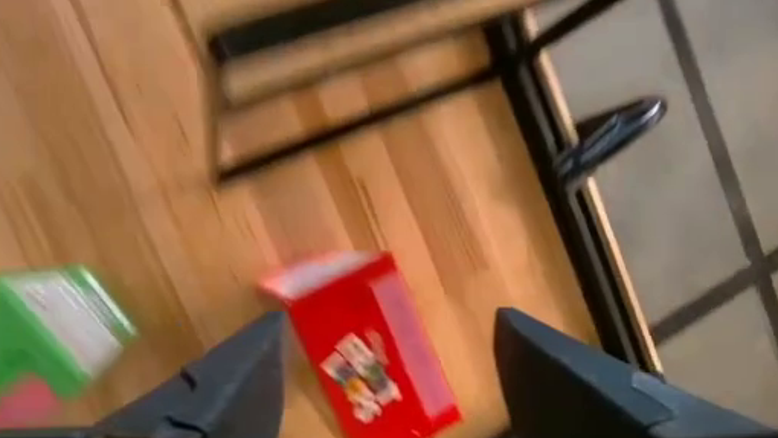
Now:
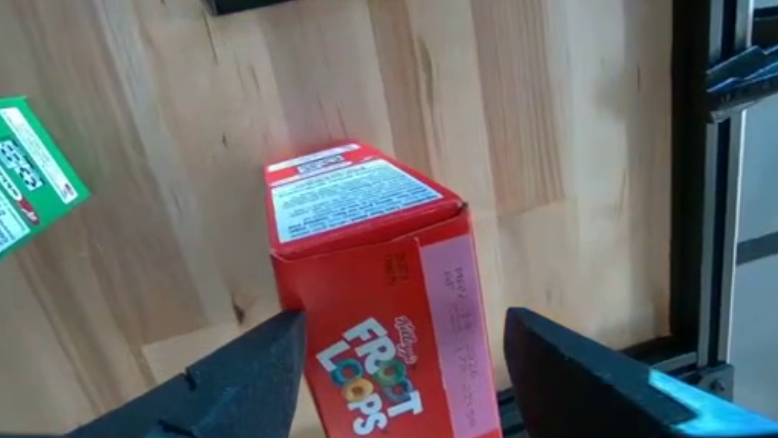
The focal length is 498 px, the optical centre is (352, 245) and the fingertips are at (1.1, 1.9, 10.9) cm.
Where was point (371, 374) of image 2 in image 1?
[361, 374]
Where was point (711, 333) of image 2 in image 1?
[634, 349]
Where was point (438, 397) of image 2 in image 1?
[408, 384]
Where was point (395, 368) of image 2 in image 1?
[376, 368]
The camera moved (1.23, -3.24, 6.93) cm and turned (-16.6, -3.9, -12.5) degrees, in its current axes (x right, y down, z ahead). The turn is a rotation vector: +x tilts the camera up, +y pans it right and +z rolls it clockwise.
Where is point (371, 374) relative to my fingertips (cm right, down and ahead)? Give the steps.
In image 1: (361, 374)
Lens distortion: small
Corrected for the turn = (361, 374) rotated by (16.6, 3.9, 12.5) degrees = (382, 231)
Shift in y = 231 - 374 = -143 px
Pixels from centre = 231 - 245 = -14 px
Depth = (focal length * move down - pixels from centre * move ahead) / shift = (498 * (-3.24) - (-14) * 6.93) / (-143) = (-1613.52 - (-97.02)) / (-143) = -1516.5 / (-143) = 10.6 cm
Right of the camera = (x - centre x) * depth / focal length = (371 - 352) * 10.6 / 498 = 0.4 cm
Down from the camera = (y - centre y) * depth / focal length = (374 - 245) * 10.6 / 498 = 2.7 cm
From the fingertips = (right, down, depth) - fingertips = (0.4, 2.7, 10.6) - (1.1, 1.9, 10.9) = (-0.7, 0.8, -0.3) cm
If I closed now, would that point be between the fingertips? yes
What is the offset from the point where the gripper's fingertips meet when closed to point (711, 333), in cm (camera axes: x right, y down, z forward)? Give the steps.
In image 1: (634, 349)
Lens distortion: small
Corrected for the turn = (634, 349) rotated by (16.6, 3.9, 12.5) degrees = (655, 268)
Shift in y = 268 - 333 = -65 px
Pixels from centre = 268 - 245 = 23 px
Depth = (focal length * move down - pixels from centre * move ahead) / shift = (498 * (-3.24) - 23 * 6.93) / (-65) = (-1613.52 - 159.39) / (-65) = -1772.91 / (-65) = 27.3 cm
Right of the camera: about 20.0 cm
Down from the camera: about 4.9 cm
From the fingertips = (right, down, depth) - fingertips = (20.0, 4.9, 27.3) - (1.1, 1.9, 10.9) = (18.9, 3.0, 16.4) cm
If I closed now, would that point be between the fingertips? no
